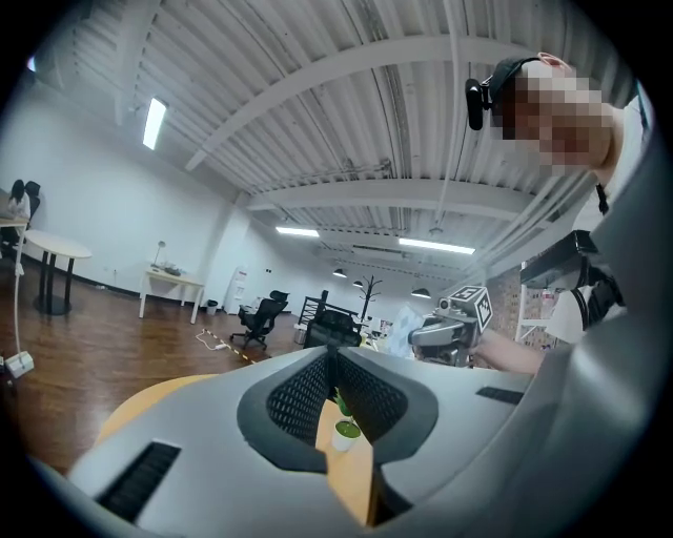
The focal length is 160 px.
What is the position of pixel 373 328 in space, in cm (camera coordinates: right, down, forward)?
(58.1, 90.0, 208.0)

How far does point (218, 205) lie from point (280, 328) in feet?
11.138

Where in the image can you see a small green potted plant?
[345,429]

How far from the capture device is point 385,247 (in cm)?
392.0

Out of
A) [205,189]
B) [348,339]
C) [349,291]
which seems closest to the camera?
[348,339]

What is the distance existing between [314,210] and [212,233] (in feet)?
8.075

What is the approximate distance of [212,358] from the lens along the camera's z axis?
5.294ft

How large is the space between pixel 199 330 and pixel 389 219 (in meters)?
4.116

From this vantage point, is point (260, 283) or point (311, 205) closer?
point (311, 205)

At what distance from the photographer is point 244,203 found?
3.502m

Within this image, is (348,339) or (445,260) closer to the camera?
(348,339)

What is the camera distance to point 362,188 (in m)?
2.170

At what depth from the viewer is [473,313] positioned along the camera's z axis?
22.2 cm

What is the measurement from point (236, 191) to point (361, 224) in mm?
3189

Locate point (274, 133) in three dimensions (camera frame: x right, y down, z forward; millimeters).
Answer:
(-754, -1725, 1685)

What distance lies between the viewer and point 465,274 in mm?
3993

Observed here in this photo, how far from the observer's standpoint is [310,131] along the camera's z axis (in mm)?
1587

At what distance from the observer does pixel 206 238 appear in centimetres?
299.9
